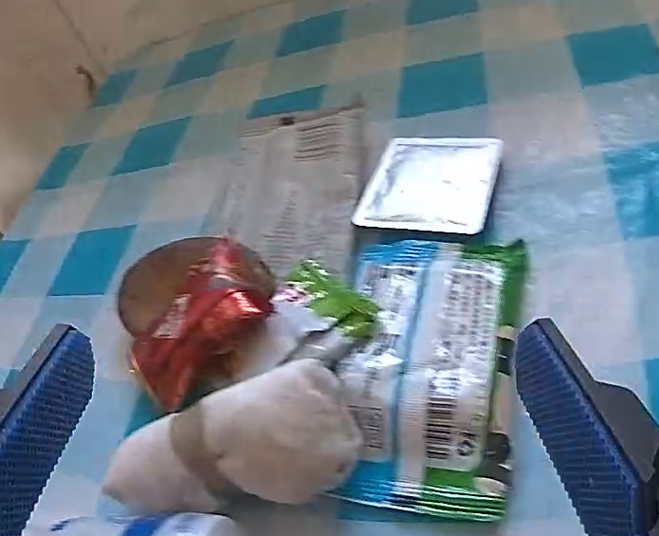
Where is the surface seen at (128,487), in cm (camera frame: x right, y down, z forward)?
(-7.2, 8.3, 19.7)

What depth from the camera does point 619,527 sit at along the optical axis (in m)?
0.071

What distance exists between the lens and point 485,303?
0.715 ft

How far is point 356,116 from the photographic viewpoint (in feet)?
1.012

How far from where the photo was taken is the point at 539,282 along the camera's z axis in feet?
0.751

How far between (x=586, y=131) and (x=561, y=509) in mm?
184

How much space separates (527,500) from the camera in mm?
178

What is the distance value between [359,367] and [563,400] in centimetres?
12.4

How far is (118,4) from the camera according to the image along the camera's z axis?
1.714 feet

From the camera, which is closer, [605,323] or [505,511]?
[505,511]

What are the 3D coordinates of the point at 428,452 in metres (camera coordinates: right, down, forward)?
(0.034, 0.065, 0.195)

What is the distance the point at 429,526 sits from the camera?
0.605 ft

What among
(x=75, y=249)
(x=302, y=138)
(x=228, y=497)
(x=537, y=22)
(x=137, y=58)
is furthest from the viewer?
(x=137, y=58)

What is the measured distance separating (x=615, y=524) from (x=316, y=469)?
124 mm

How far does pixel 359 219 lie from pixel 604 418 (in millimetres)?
200

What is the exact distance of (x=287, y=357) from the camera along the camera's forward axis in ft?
0.723

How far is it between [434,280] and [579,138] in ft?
0.370

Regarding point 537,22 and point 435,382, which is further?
point 537,22

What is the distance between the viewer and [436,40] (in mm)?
368

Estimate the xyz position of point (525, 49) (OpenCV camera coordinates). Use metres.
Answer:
(0.123, -0.131, 0.328)

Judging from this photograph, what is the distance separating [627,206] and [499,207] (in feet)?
0.197

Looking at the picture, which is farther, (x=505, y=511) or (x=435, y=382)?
(x=435, y=382)

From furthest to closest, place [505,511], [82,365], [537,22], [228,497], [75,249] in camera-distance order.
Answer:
[75,249], [537,22], [228,497], [505,511], [82,365]
